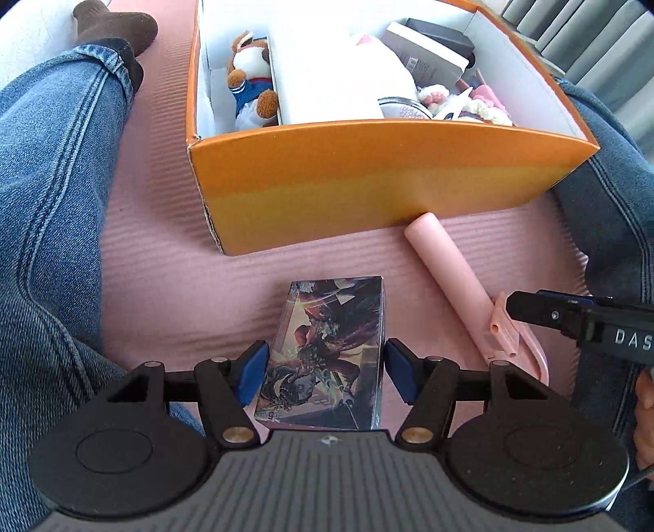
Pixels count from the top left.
1. From the camera, how far is the white box near (327, 73) (cm)? Return JSON.
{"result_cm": 16.3}
2. How far is the orange cardboard box near (368, 180) from me, looking through this camera (cm)? Return JSON.
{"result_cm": 15.4}
3. The plush dog near (251, 77) vs the spot at pixel (301, 292), which is nearer the lens? Return JSON.
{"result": "spot at pixel (301, 292)"}
